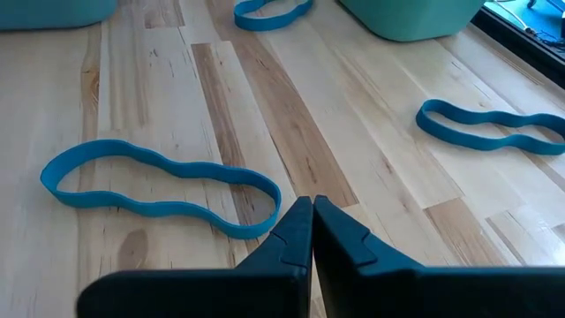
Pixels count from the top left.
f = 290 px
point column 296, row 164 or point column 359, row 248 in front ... point column 359, row 248
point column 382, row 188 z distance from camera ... 0.221 m
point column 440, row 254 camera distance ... 0.193 m
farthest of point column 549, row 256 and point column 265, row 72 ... point column 265, row 72
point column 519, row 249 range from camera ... 0.202 m
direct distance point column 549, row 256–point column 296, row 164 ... 0.192 m
